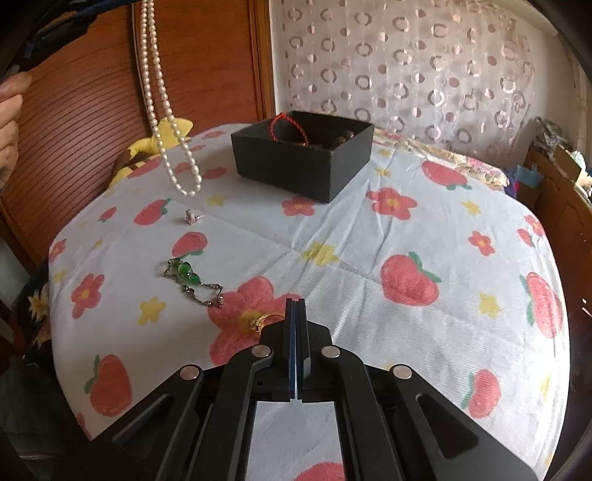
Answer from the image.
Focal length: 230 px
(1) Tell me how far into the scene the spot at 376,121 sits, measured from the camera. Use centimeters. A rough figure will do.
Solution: It's about 171 cm away.
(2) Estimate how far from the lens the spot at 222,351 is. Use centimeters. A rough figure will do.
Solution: It's about 12 cm away.
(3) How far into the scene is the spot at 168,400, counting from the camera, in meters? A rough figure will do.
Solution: I'd say 0.05 m.
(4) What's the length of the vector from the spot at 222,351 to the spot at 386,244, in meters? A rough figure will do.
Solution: 0.15 m
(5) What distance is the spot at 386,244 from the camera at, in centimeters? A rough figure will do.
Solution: Close to 18 cm.
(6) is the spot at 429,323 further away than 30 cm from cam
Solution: no
